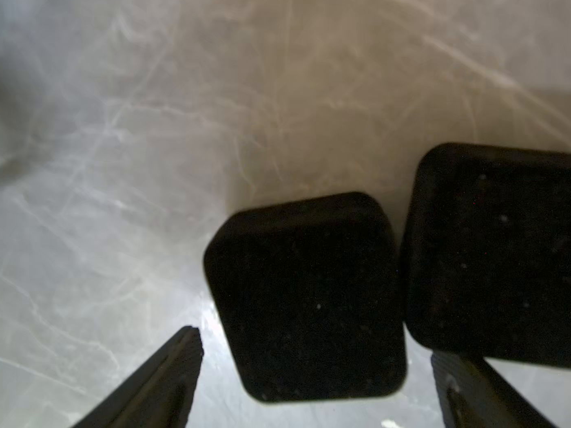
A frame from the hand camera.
How far would my fingertips travel in a straight line to get to the black velvety rounded-square box at (301, 267) (centimetres)? Tell me briefly. 3.7 cm, roughly.
